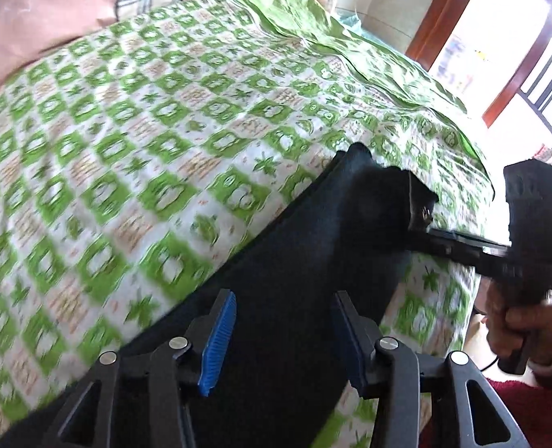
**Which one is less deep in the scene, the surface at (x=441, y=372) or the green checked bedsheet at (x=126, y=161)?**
the surface at (x=441, y=372)

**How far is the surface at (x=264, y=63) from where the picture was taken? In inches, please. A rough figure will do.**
13 inches

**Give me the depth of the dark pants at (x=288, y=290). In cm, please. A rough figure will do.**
17 centimeters

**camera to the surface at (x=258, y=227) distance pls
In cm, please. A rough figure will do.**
20 centimeters

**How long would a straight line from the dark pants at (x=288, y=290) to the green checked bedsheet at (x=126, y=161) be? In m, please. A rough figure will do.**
0.19 meters

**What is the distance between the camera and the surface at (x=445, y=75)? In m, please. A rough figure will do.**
1.59 meters

